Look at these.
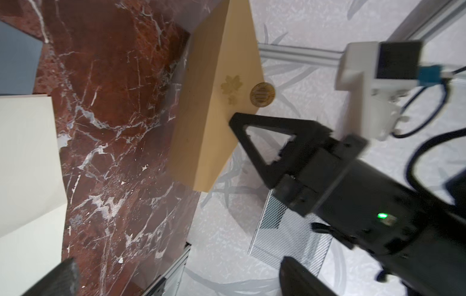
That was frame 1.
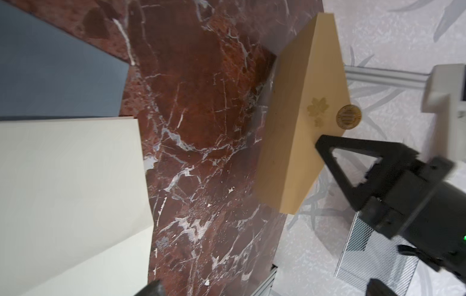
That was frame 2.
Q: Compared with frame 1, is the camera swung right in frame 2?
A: No.
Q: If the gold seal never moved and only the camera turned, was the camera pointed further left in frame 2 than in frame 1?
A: Yes.
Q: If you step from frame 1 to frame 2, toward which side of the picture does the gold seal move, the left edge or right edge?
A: Right edge.
